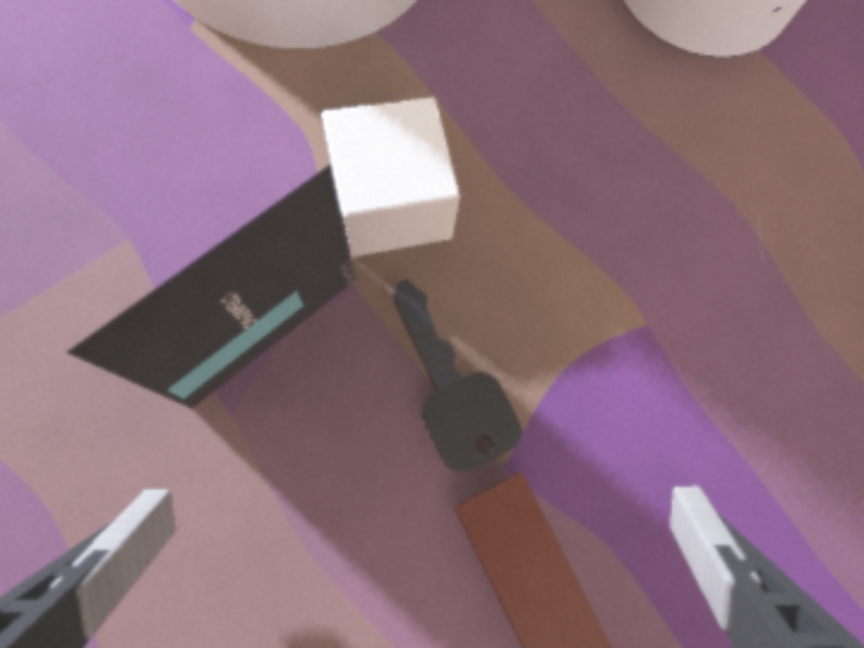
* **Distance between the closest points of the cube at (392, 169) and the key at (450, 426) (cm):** 0.9 cm
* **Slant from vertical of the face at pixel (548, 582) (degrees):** 90 degrees
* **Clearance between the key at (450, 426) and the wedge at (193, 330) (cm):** 1.0 cm
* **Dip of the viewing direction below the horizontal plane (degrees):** 75 degrees
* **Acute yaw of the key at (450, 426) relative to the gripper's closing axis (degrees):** 63 degrees
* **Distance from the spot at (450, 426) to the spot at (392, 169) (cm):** 5.6 cm
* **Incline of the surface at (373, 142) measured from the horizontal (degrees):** 0 degrees
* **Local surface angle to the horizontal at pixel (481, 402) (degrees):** 0 degrees
